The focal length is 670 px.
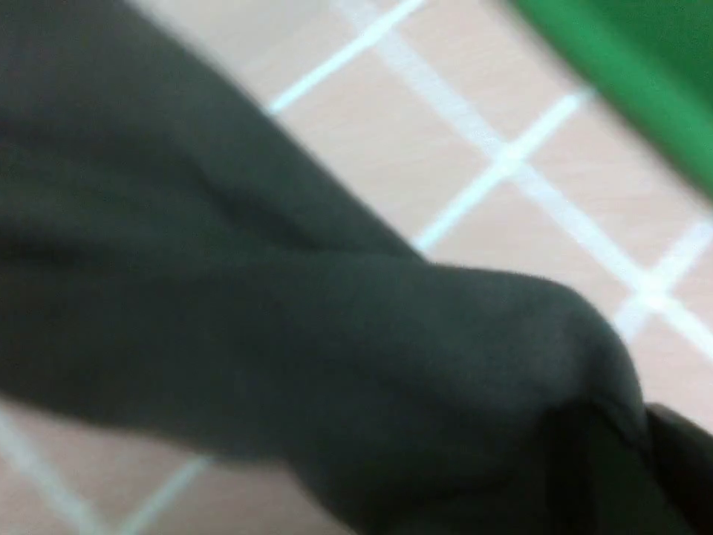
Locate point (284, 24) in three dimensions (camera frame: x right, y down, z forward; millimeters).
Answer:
(-18, -60, 168)

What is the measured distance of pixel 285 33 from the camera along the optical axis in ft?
0.549

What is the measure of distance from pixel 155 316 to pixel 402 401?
5.1 cm

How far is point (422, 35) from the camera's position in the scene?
0.172 meters

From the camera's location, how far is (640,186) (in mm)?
164

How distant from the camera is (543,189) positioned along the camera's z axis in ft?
0.526

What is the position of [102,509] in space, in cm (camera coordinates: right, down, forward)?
(-4.8, 4.6, 12.9)

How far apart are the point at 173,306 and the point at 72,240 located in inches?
0.98

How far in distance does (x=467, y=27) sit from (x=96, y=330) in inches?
4.56

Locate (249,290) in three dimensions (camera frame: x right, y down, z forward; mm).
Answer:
(-22, 5, 136)

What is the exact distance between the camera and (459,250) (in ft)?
0.499

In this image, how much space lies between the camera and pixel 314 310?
13.4 centimetres

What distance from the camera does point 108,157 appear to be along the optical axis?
0.144m

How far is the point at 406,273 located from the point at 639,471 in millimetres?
61

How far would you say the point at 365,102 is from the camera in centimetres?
16.3

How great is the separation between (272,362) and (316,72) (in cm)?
7.3

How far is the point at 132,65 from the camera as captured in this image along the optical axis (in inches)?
5.86

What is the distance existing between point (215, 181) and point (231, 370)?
0.133 feet
